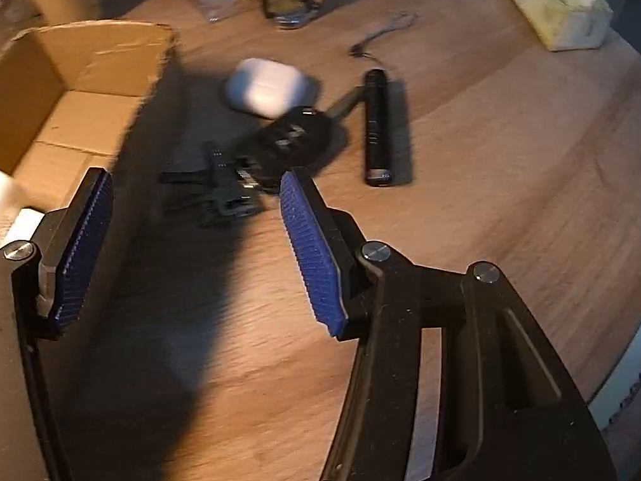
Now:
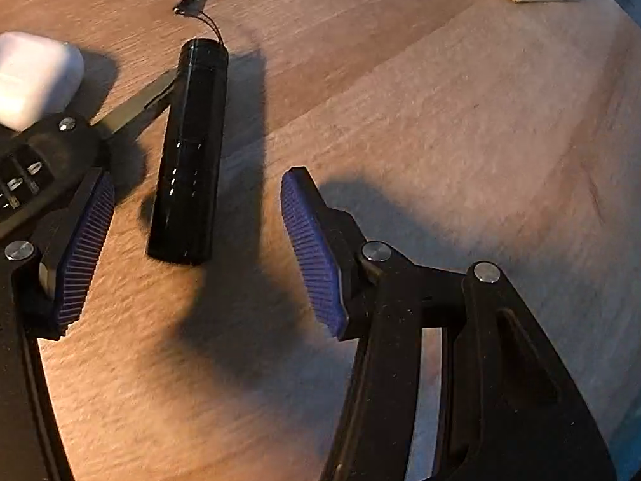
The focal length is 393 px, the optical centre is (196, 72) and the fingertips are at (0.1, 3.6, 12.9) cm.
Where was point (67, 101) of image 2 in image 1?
[300, 101]
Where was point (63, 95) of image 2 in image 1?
[299, 97]
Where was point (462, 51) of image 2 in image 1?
[515, 81]
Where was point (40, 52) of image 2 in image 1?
[283, 71]
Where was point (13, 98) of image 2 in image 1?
[270, 97]
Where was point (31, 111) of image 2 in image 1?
[283, 105]
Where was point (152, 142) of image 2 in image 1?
[349, 125]
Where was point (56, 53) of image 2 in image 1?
[293, 72]
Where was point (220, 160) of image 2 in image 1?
[391, 133]
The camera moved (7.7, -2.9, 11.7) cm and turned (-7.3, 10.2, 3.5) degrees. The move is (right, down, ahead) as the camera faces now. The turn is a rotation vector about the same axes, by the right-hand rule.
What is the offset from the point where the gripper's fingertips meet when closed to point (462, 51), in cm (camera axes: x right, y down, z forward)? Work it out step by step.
Same point in image 1: (515, 81)
Lens distortion: too large to triangulate
Depth ≈ 16.7 cm
Right of the camera ≈ 13.6 cm
Down from the camera ≈ -1.0 cm
From the fingertips = (right, down, depth) − fingertips = (13.6, -1.0, 16.7) − (0.1, 3.6, 12.9) = (13.5, -4.6, 3.8) cm
If I closed now, would that point be between the fingertips? no
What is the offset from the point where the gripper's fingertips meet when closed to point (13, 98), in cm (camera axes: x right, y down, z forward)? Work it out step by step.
Same point in image 1: (270, 97)
Lens distortion: too large to triangulate
Depth ≈ 14.6 cm
Right of the camera ≈ -7.4 cm
Down from the camera ≈ 1.1 cm
From the fingertips = (right, down, depth) − fingertips = (-7.4, 1.1, 14.6) − (0.1, 3.6, 12.9) = (-7.5, -2.5, 1.7) cm
If I closed now, would that point be between the fingertips? no
